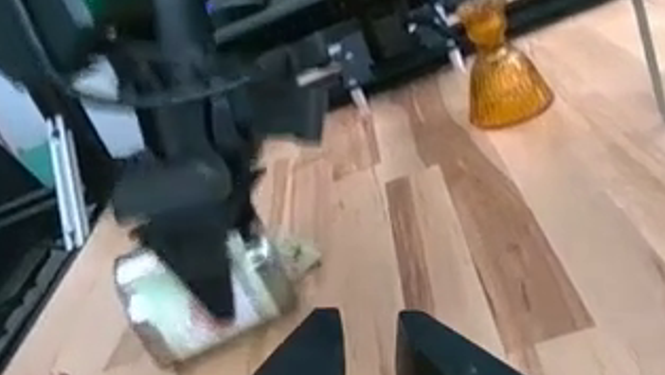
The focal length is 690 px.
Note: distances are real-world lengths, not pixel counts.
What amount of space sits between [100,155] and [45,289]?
207 millimetres

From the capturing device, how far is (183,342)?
16.01 inches

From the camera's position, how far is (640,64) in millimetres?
551

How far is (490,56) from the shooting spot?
1.855 ft

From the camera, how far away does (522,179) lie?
0.467 metres

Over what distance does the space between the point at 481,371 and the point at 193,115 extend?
30.1 centimetres

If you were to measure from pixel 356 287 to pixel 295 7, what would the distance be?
2.379ft

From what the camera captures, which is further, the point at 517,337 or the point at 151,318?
the point at 151,318

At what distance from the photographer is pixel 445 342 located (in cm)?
9.1

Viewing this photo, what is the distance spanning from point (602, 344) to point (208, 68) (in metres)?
0.238

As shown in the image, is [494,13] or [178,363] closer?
[178,363]

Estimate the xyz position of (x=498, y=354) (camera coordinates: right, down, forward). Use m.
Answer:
(0.080, 0.081, 0.332)

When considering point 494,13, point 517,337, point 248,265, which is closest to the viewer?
point 517,337

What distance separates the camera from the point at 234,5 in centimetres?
116.3

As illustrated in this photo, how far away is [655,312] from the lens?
0.317 metres

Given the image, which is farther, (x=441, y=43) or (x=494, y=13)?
(x=441, y=43)

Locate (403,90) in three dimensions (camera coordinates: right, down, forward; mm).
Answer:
(73, -100, 721)

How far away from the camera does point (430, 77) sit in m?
0.721

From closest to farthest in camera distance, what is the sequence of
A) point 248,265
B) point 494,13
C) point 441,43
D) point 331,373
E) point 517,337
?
point 331,373 < point 517,337 < point 248,265 < point 494,13 < point 441,43

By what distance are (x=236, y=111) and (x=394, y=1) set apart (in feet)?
1.304

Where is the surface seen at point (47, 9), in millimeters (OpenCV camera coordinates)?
(-131, -82, 316)

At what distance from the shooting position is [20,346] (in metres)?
0.546

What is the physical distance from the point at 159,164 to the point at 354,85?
1.344ft
